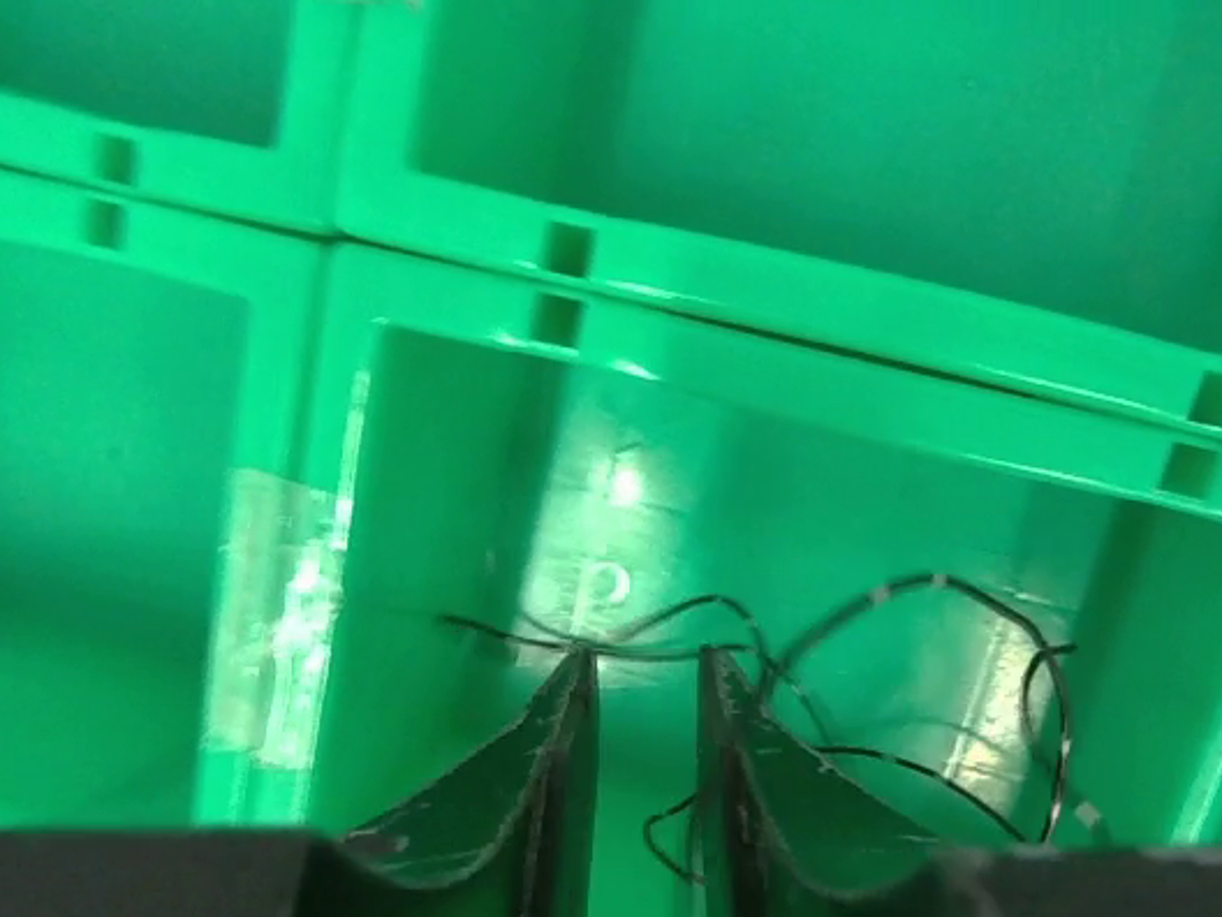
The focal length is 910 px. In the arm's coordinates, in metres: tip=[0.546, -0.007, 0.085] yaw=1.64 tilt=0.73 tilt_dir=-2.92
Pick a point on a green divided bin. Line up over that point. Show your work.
Green divided bin: pixel (105, 346)
Where the gripper would land: (684, 600)
Error right in the image ≈ -0.142 m
Error up in the image ≈ 0.062 m
Image right, in the arm's axes = (cos(yaw), sin(yaw)) = (cos(1.64), sin(1.64)) = (-0.069, 0.998)
Image up, in the arm's axes = (-sin(yaw), cos(yaw)) = (-0.998, -0.069)
Move = error right · image right + error up · image up = -0.142 · (-0.069, 0.998) + 0.062 · (-0.998, -0.069) = (-0.052, -0.146) m
New position = tip + move = (0.546, -0.007) + (-0.052, -0.146) = (0.494, -0.153) m
Length of the move = √((-0.052)² + (-0.146)²) = 0.155 m
Lined up before moving (within 0.02 m)? 0.155 ≥ 0.02, so no
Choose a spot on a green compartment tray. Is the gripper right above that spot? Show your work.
Green compartment tray: pixel (1098, 207)
Where the gripper would land: (684, 600)
Error right in the image ≈ 0.087 m
Error up in the image ≈ 0.084 m
Image right, in the arm's axes = (cos(yaw), sin(yaw)) = (cos(1.64), sin(1.64)) = (-0.069, 0.998)
Image up, in the arm's axes = (-sin(yaw), cos(yaw)) = (-0.998, -0.069)
Move = error right · image right + error up · image up = 0.087 · (-0.069, 0.998) + 0.084 · (-0.998, -0.069) = (-0.090, 0.081) m
New position = tip + move = (0.546, -0.007) + (-0.090, 0.081) = (0.456, 0.074) m
Length of the move = √((-0.090)² + 0.081²) = 0.121 m
Lined up (within 0.02 m)? 0.121 ≥ 0.02, so no
